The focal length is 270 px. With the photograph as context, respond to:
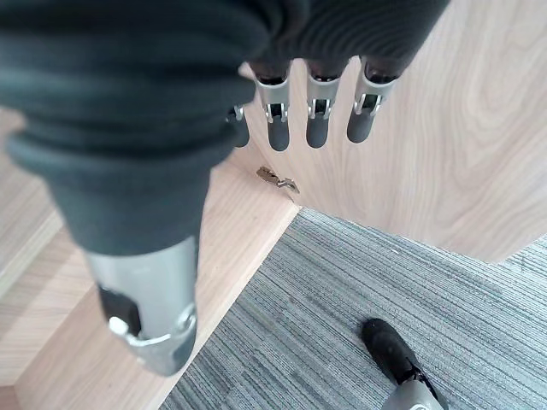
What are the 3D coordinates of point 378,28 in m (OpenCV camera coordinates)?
(0.029, -0.047, 0.067)

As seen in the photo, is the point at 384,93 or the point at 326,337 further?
the point at 326,337

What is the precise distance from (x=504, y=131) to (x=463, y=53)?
0.246 feet

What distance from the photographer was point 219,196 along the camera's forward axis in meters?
0.61

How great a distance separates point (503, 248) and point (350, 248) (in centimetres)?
25.7

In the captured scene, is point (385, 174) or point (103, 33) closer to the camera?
point (103, 33)

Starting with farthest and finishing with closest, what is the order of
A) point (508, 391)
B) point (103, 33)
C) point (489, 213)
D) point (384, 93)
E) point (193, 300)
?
point (508, 391), point (489, 213), point (384, 93), point (193, 300), point (103, 33)

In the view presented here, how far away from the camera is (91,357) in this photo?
513 mm

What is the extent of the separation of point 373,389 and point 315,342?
0.401 feet

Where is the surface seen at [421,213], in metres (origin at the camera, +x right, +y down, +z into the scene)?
(0.241, -0.006, 0.405)

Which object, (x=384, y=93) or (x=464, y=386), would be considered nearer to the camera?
(x=384, y=93)

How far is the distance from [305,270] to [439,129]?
404 millimetres

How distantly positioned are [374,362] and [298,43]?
0.56m

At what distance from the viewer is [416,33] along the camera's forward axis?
0.07 m

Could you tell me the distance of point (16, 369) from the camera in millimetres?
511

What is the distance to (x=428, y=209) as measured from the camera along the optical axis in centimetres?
37.6

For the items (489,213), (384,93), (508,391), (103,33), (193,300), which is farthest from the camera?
(508,391)

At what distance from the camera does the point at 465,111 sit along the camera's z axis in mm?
204

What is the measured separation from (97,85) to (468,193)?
34.8 centimetres

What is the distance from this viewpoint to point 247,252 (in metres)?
0.60

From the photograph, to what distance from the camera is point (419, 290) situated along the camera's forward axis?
0.52 metres

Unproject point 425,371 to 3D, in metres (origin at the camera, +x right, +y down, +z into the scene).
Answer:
(0.283, 0.265, 0.465)

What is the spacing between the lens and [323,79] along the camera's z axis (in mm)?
133
